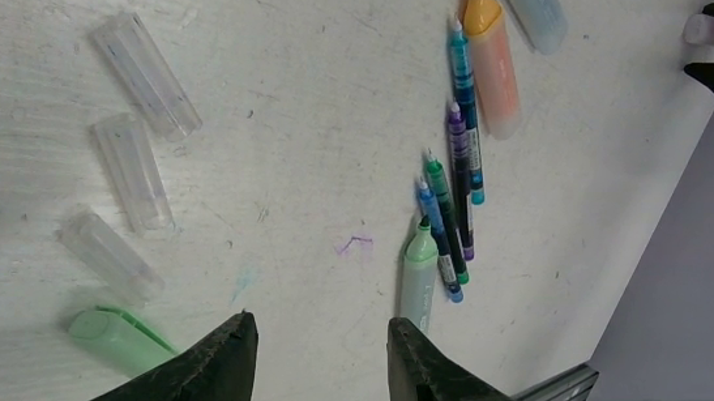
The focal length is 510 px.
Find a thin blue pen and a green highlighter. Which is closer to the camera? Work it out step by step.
Thin blue pen: at (462, 75), depth: about 26.6 cm
Green highlighter: at (111, 333), depth: about 17.8 cm
Comparison: 17.8 < 26.6
Closer: green highlighter
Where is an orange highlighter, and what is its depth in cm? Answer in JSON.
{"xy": [483, 22], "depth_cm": 25.0}
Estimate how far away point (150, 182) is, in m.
0.179
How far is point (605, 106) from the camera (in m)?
0.416
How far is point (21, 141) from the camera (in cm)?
15.3
